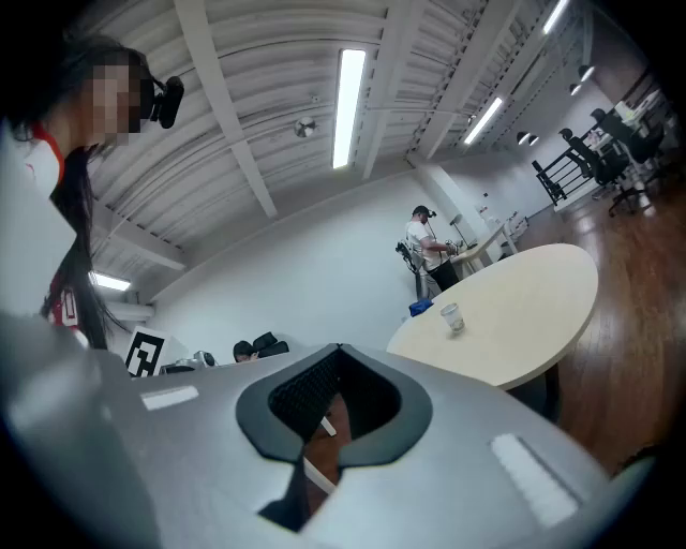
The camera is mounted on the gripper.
So which is further, the surface at (265, 287) or the surface at (418, 175)?
=> the surface at (418, 175)
Which is the far one, the surface at (441, 188) or the surface at (388, 124)?
=> the surface at (441, 188)
Q: distance between the surface at (312, 276) and the surface at (424, 257), in feet?
=> 4.6 feet
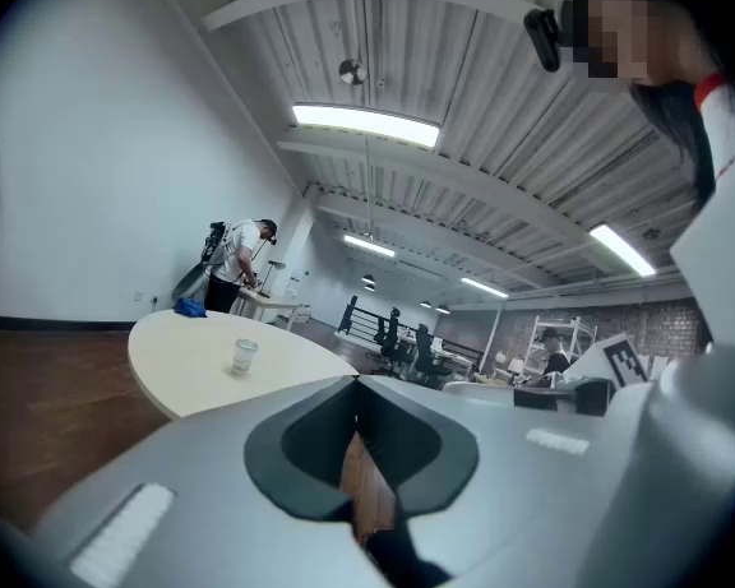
So which is further, the surface at (428, 200) or the surface at (258, 161)?
=> the surface at (428, 200)
Which is the far one, the surface at (291, 379) or the surface at (320, 285)?
=> the surface at (320, 285)
Q: distance between the surface at (291, 379) and the surface at (258, 161), in feet?
=> 8.2 feet
